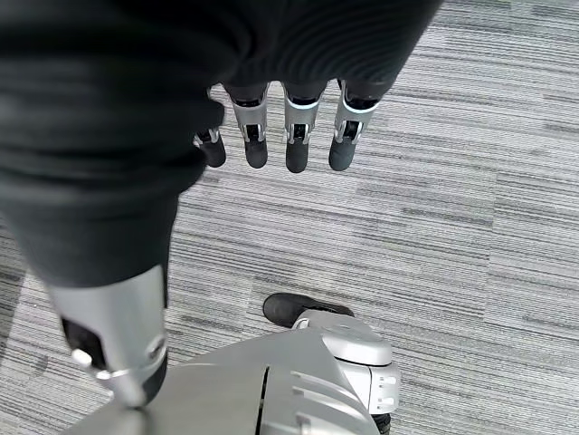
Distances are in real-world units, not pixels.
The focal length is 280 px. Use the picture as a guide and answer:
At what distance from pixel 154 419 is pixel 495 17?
0.883m

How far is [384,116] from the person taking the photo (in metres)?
0.605

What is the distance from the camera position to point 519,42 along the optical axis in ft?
1.935

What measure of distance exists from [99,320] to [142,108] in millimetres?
47

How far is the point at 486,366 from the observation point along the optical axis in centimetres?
52.1

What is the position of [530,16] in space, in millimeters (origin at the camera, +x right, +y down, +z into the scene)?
(540, -454, 593)

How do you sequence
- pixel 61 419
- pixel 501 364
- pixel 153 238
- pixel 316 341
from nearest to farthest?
pixel 153 238 < pixel 316 341 < pixel 501 364 < pixel 61 419

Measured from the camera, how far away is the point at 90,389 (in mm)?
609

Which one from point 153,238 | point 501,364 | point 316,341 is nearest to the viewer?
point 153,238

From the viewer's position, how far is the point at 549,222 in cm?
54.0

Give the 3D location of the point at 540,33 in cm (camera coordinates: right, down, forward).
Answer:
(55.4, -41.2, 58.6)

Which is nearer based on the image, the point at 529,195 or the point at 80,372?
the point at 529,195

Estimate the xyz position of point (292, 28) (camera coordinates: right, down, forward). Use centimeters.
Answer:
(0.4, -4.7, 6.7)

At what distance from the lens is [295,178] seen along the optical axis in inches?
24.12

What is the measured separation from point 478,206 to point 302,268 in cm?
36.3

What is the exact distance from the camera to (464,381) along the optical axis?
0.523 m

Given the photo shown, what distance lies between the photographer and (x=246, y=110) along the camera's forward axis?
0.477 feet

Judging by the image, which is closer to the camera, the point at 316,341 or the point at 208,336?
the point at 316,341

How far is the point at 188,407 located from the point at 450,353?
22.94 inches

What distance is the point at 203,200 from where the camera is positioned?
632mm

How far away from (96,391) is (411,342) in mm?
650

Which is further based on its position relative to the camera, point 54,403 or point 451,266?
point 54,403

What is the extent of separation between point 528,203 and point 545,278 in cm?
14.3
